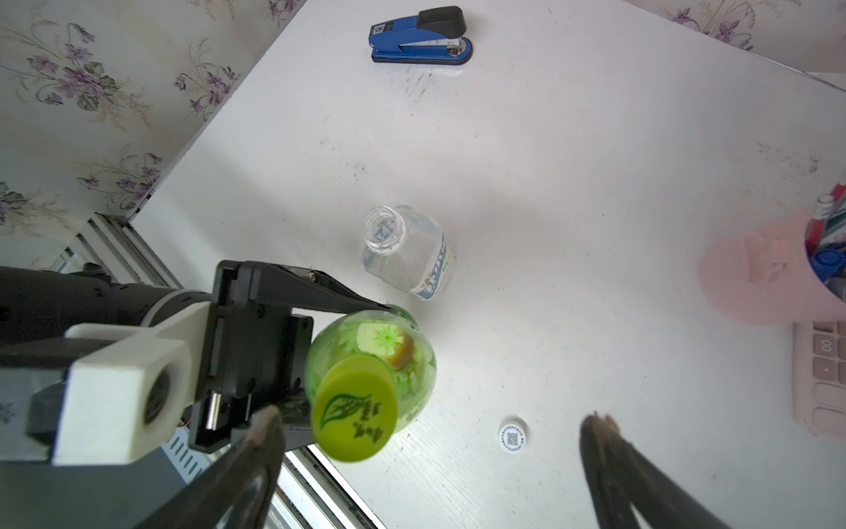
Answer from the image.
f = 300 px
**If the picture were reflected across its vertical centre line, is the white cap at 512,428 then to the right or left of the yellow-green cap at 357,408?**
left

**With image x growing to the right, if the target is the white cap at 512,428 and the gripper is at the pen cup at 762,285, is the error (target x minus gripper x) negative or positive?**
negative

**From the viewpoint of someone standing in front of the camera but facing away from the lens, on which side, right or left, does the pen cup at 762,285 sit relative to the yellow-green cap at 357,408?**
right

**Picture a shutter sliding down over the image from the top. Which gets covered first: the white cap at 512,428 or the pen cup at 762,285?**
the pen cup

